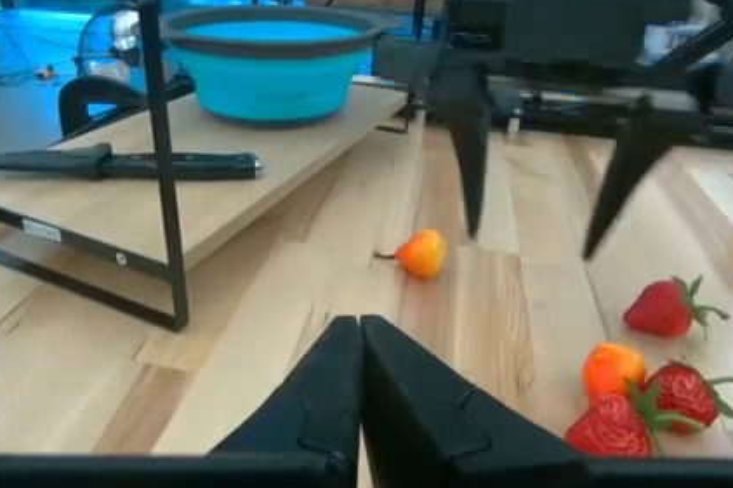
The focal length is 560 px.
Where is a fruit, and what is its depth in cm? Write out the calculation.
Location: (664, 311)
Opposite edges: (676, 278), (676, 336)
Apparent size = 336 - 278 = 58 px
Real size ≈ 3.4 cm
Depth = focal length · real size / apparent size = 560 · 3.4 / 58 = 32.8 cm
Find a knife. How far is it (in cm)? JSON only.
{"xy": [92, 164], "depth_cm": 39.2}
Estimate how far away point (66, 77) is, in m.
3.543
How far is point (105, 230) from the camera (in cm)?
33.7
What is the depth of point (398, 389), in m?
0.075
